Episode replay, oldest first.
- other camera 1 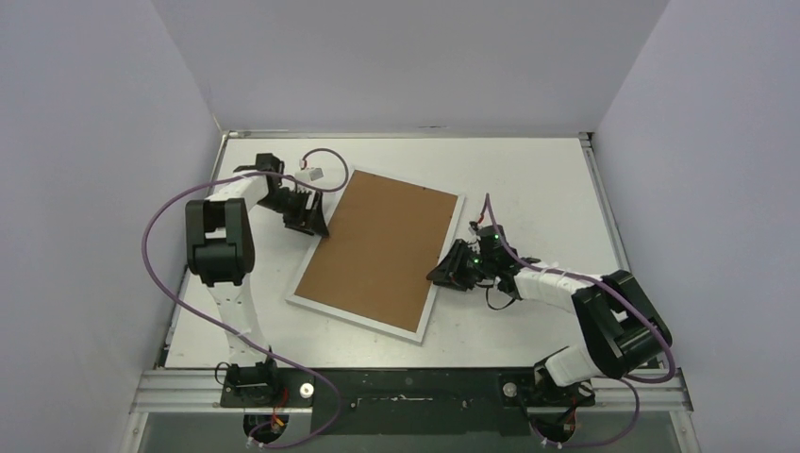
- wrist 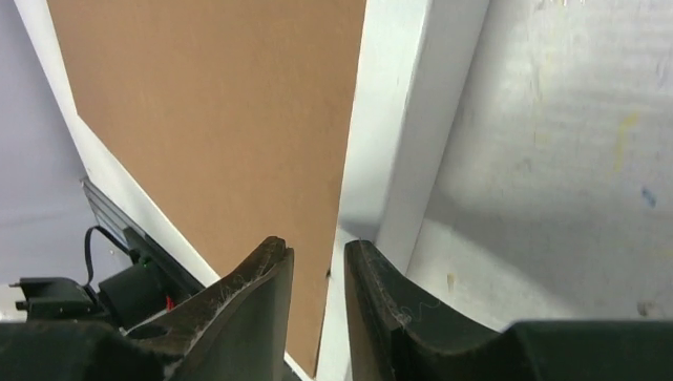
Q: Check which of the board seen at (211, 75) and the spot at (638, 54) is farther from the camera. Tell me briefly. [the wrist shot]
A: The more distant is the board seen at (211, 75).
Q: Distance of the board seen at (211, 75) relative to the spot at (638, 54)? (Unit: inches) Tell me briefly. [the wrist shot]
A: ~5.9 inches
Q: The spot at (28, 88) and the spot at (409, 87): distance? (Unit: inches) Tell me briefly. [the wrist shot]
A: Around 27.3 inches, point to point.
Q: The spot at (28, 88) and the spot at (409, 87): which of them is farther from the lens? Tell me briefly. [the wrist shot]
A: The farther one is the spot at (28, 88).
